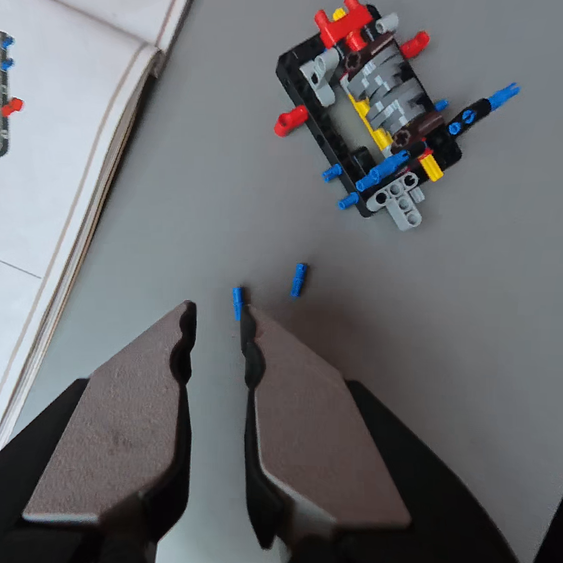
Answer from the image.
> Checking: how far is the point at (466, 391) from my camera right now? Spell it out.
Eight inches
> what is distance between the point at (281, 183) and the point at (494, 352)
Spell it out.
Five inches
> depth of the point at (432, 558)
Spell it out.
Two inches
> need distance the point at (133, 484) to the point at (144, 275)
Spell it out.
Five inches
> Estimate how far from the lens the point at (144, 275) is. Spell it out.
Seven inches
